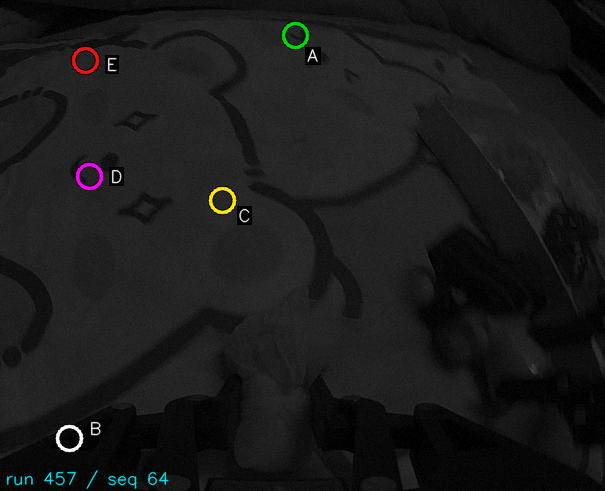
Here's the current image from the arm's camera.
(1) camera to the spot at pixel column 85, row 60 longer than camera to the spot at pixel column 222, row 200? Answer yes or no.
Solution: Yes.
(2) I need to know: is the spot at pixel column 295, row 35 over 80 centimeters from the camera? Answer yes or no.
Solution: No.
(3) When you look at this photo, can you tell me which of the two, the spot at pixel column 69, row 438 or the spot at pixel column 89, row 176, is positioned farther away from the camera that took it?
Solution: spot at pixel column 89, row 176
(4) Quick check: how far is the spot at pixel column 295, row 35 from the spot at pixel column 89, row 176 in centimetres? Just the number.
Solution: 29.1
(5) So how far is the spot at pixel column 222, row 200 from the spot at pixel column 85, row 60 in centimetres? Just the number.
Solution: 24.0
